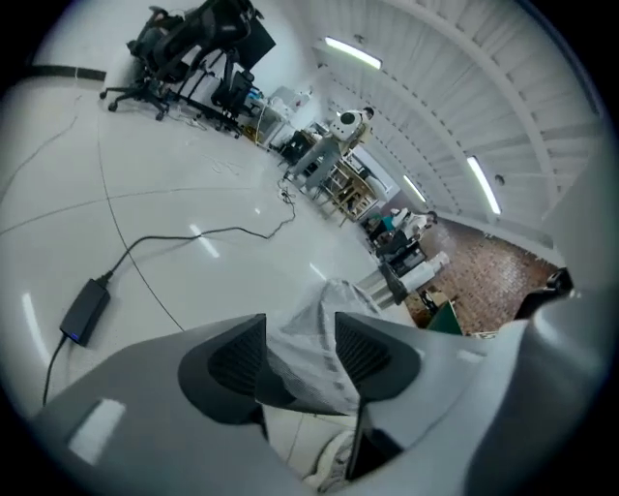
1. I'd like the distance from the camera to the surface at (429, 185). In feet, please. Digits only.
12.8
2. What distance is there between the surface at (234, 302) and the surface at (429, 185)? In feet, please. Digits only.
20.1
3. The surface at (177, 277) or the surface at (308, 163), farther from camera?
surface at (308, 163)
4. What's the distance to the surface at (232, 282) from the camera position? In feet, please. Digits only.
1.3
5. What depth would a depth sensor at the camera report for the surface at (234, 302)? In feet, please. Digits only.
1.2
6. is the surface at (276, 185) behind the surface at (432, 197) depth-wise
no
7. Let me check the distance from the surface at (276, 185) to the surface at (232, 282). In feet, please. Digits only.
4.1
